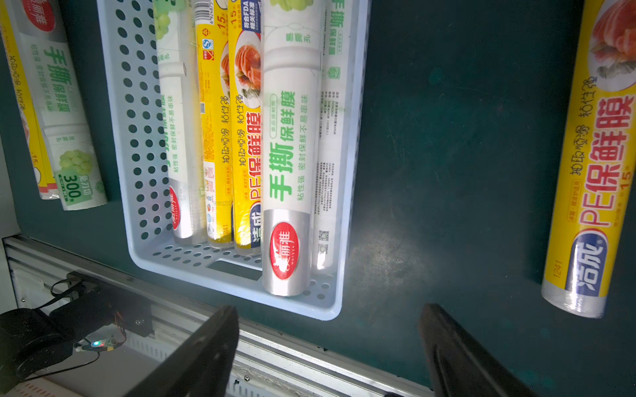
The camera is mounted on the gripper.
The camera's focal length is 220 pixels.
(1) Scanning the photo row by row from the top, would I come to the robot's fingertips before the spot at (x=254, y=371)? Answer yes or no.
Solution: yes
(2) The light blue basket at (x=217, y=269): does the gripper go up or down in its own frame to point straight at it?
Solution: down
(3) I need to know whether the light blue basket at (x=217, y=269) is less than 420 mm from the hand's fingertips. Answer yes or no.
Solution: yes
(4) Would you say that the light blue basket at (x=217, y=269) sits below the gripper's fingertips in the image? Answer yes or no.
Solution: no
